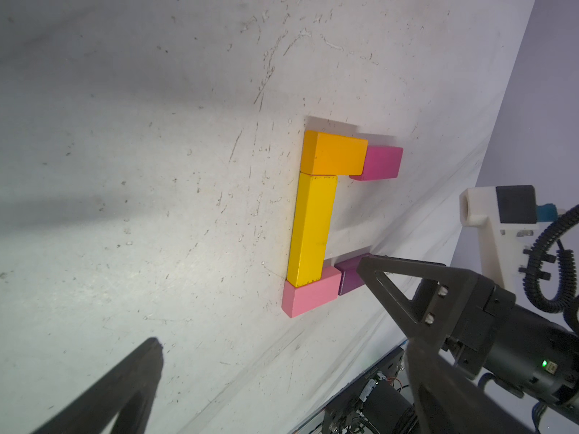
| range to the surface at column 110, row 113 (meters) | 0.113 |
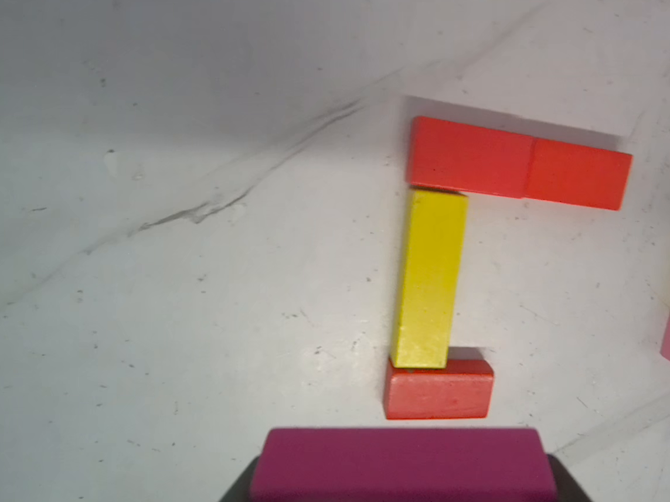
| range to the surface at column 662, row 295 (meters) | 0.219 |
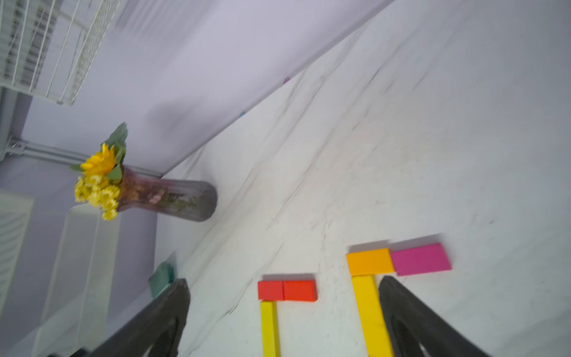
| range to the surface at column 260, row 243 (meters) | 0.424 |
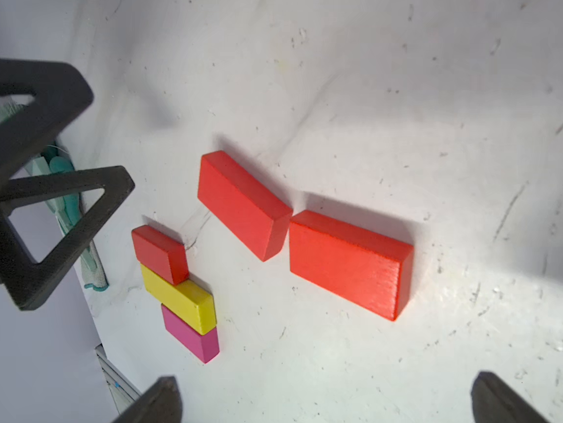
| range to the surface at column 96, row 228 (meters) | 0.199 |
